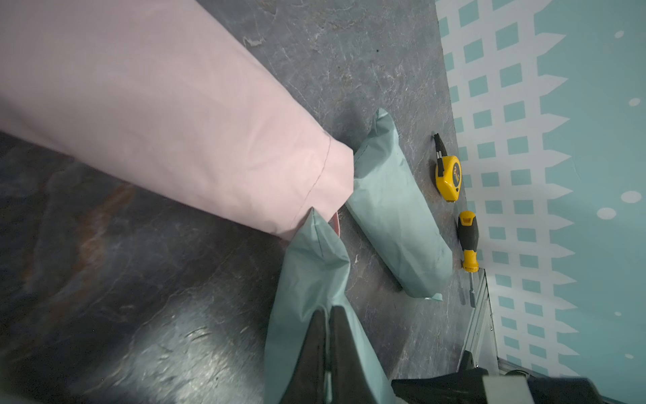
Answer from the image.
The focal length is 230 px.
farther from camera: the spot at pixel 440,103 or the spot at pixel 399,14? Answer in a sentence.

I'd go with the spot at pixel 440,103.

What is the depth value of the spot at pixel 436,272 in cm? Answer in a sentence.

I'd estimate 22.6 cm.

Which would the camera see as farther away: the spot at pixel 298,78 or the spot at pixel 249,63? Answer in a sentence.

The spot at pixel 298,78 is deeper.

